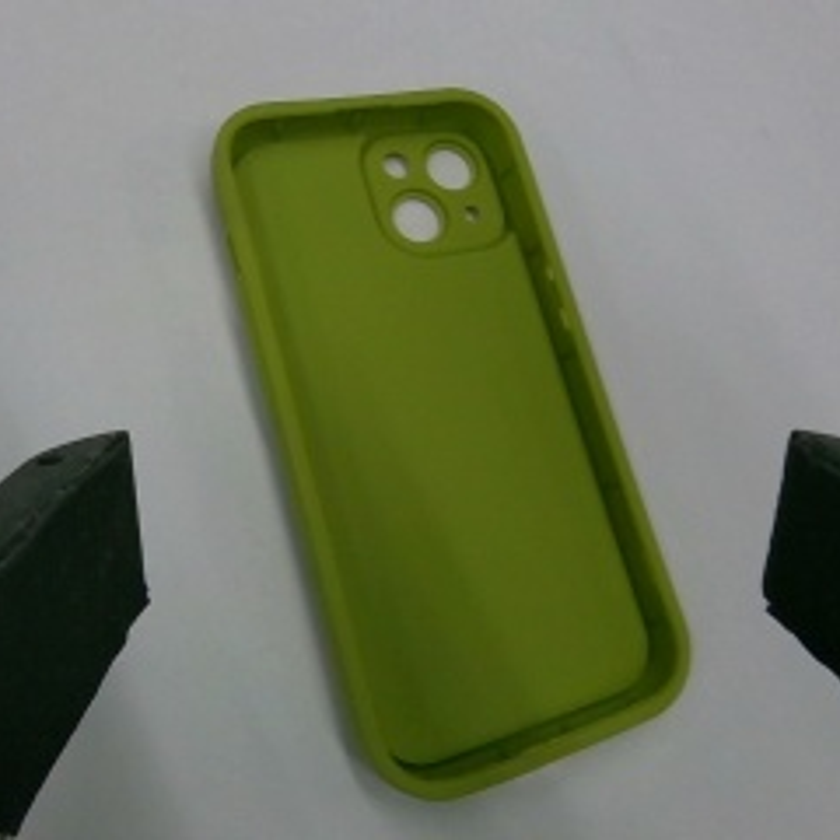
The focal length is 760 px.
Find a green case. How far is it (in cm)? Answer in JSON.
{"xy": [509, 635], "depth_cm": 16.9}
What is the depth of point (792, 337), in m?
0.214
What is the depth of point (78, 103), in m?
0.178
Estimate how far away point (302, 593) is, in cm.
16.3
